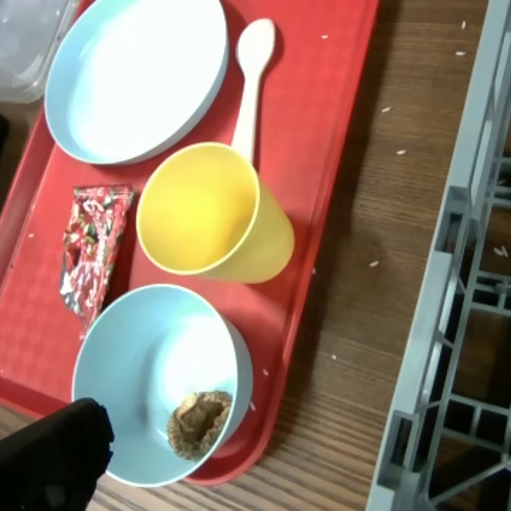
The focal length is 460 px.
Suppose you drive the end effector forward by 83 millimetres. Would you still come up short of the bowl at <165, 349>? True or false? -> true
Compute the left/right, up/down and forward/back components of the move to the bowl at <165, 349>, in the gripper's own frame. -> left 11.2 centimetres, down 12.4 centimetres, forward 19.3 centimetres
